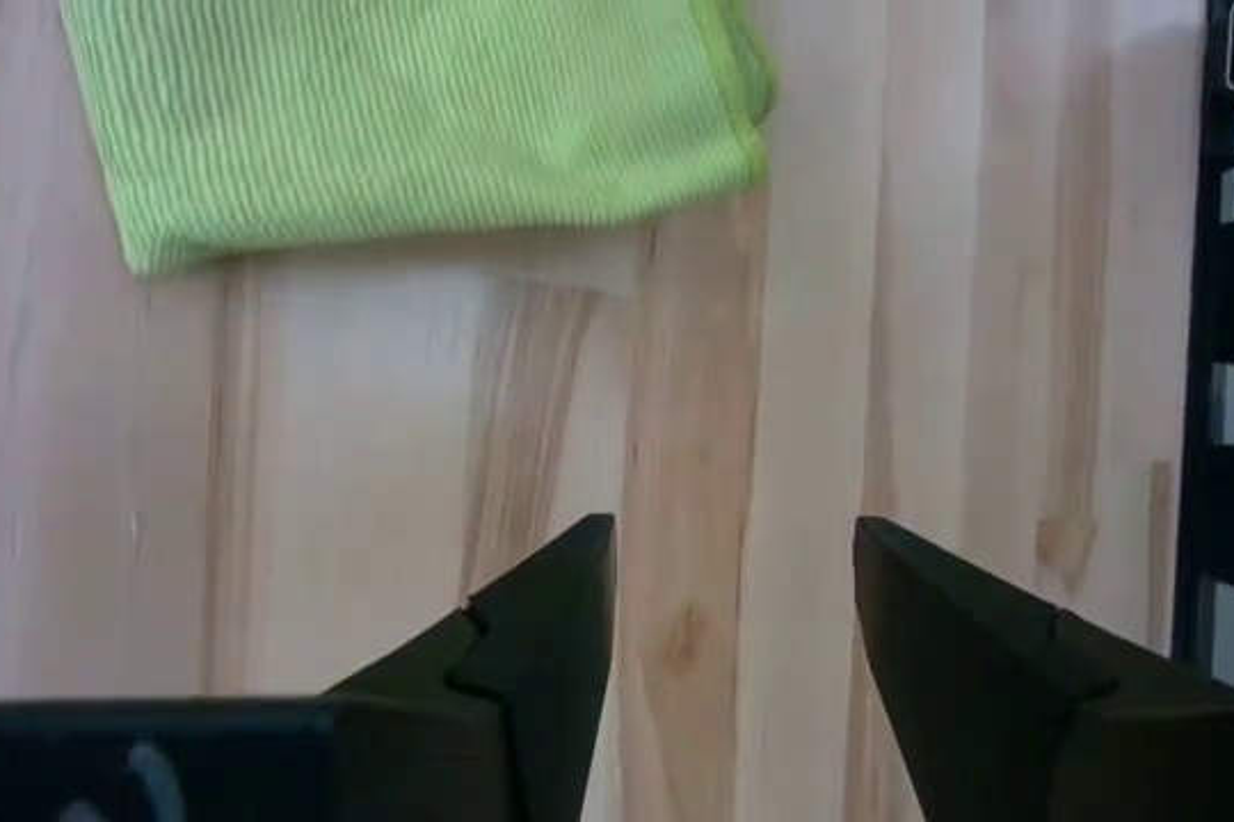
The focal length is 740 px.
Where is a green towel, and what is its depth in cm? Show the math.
Location: (309, 122)
Endpoints: (97, 137), (759, 137)
Apparent size = 759 − 97 = 662 px
Physical size ≈ 14.2 cm
Depth = focal length × physical size / apparent size = 740 × 14.2 / 662 = 15.9 cm
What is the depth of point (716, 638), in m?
0.222
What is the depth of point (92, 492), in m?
0.152
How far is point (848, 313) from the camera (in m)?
0.242
